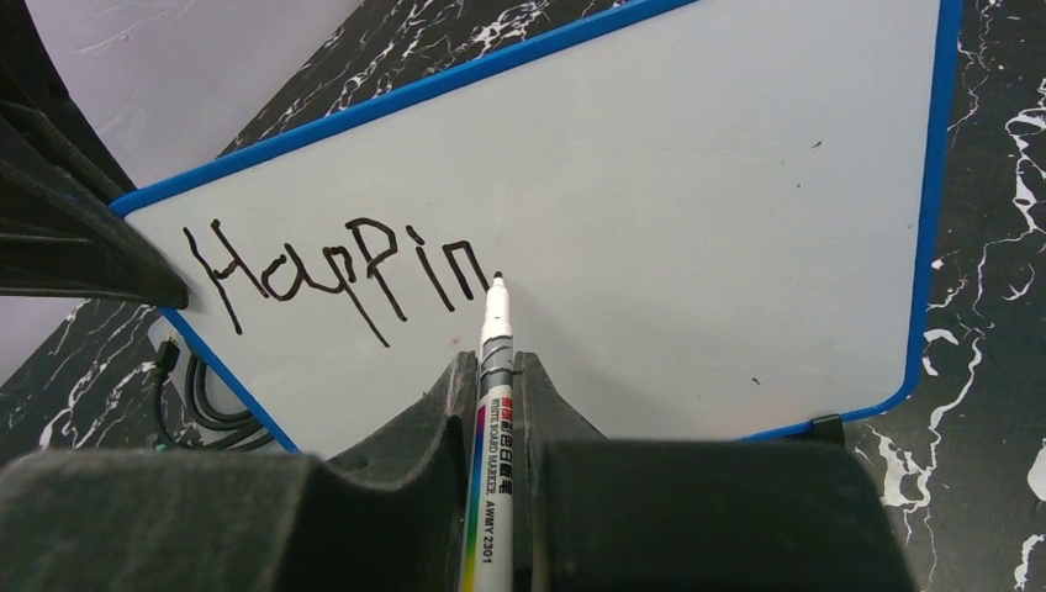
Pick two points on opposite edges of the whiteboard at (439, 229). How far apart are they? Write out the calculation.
Real size: about 28.8 cm
Edges: (152, 242), (936, 207)
Size in pixels = sqrt((936 - 152)^2 + (242 - 207)^2) = 785 px
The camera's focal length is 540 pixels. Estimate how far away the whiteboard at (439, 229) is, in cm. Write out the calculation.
Distance = focal length * real size / size in pixels = 540 * 28.8 / 785 = 19.8 cm
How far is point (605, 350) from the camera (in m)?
0.223
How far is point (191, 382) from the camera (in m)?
0.375
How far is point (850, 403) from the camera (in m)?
0.238
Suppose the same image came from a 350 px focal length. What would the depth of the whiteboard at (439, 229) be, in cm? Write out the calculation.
Distance = focal length * real size / size in pixels = 350 * 28.8 / 785 = 12.8 cm
